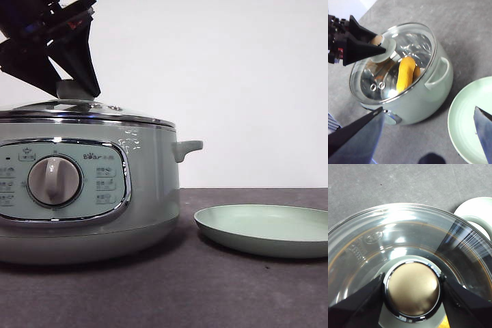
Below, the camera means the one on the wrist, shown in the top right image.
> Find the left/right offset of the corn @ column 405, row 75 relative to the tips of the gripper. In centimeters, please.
6.1 left
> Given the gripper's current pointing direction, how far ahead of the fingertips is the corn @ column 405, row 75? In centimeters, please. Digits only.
28.4
